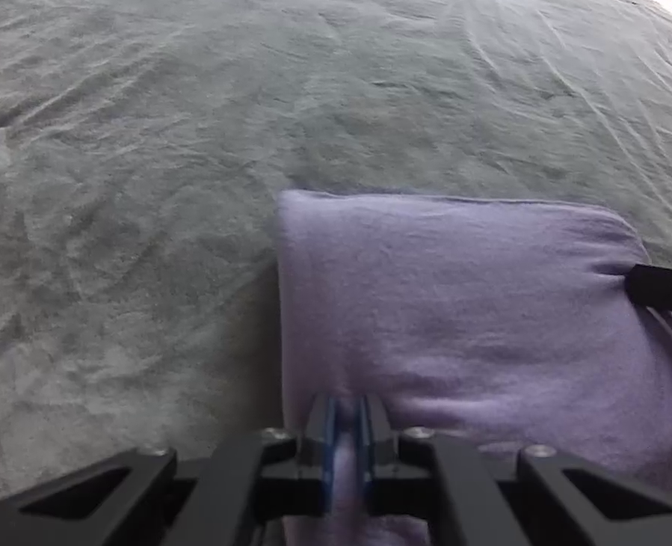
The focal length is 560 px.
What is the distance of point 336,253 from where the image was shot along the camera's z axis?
19.7cm

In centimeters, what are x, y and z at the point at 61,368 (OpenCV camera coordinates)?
(-9.7, 3.4, 17.9)

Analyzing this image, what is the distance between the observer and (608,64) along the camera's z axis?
1.659 feet

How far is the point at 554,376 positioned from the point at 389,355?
0.059 m

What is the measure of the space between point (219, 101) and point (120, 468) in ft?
0.890

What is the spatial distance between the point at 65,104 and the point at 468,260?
0.250 meters

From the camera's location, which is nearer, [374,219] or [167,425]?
[167,425]

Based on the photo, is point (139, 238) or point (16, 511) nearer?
point (16, 511)

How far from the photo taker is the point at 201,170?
26.7cm

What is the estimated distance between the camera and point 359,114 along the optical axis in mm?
329

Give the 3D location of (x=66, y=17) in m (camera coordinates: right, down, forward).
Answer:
(-0.228, -0.215, 0.396)

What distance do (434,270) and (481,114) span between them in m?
0.191

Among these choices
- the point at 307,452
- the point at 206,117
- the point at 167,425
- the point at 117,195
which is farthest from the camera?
the point at 206,117

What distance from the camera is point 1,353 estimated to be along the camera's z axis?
178mm

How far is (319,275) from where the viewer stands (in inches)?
7.46

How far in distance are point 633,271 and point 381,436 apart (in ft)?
0.534

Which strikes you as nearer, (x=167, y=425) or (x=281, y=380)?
(x=167, y=425)

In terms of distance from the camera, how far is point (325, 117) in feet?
1.049

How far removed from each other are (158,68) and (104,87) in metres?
0.041

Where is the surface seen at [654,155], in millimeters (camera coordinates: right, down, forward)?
(243, -91, 371)

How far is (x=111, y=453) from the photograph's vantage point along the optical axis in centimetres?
15.9

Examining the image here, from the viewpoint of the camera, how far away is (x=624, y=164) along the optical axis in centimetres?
34.2

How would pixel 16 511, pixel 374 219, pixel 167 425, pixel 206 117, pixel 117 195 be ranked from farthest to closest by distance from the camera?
pixel 206 117 > pixel 117 195 > pixel 374 219 > pixel 167 425 > pixel 16 511
